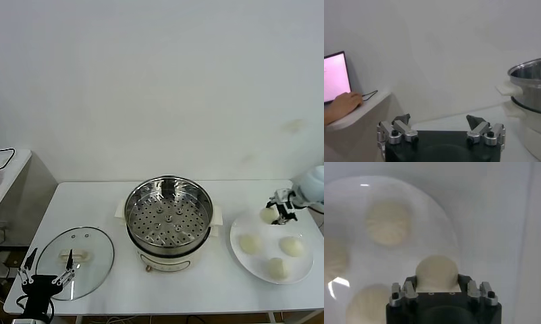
distance camera to pixel column 327, row 262: 23 cm
distance camera to pixel column 330, row 235: 23 cm
distance camera to pixel column 360, row 240: 25 cm
distance camera to pixel column 514, row 284: 37 cm
distance camera to pixel column 328, row 232: 23 cm
distance camera to pixel column 530, row 301: 37 cm
pixel column 372, row 254 camera distance: 26 cm
